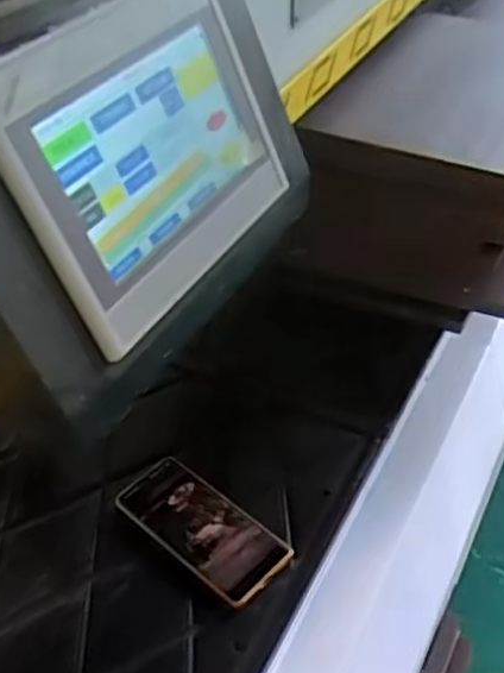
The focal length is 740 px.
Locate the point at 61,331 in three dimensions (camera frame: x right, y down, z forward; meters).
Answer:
(-0.094, -0.003, 0.360)

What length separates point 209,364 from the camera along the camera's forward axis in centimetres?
82.4

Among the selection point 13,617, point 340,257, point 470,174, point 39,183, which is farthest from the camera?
point 340,257

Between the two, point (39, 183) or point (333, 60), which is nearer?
point (39, 183)

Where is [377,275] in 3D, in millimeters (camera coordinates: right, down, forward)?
(143, -69, 868)

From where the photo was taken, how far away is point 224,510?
0.68 metres

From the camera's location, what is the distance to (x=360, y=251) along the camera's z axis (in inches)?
34.18

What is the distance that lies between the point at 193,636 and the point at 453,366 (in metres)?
0.47

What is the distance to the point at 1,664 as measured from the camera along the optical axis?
1.914 feet

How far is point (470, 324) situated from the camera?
880 millimetres

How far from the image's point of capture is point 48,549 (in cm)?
66.3

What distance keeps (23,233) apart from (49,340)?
0.05 meters

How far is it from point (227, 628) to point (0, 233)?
0.41 metres

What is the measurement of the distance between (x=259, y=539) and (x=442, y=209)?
0.40 metres

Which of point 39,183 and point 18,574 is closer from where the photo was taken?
point 39,183

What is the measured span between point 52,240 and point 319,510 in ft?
1.42

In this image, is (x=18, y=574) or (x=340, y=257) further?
(x=340, y=257)

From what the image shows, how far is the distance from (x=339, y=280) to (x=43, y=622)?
1.661 ft

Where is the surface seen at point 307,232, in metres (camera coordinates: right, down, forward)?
(0.063, -0.119, 0.874)

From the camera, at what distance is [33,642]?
597mm

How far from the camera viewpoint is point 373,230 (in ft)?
2.77

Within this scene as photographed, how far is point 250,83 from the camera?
0.47 metres

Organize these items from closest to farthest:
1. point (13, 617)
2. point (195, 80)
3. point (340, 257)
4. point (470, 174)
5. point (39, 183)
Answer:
point (39, 183)
point (195, 80)
point (13, 617)
point (470, 174)
point (340, 257)
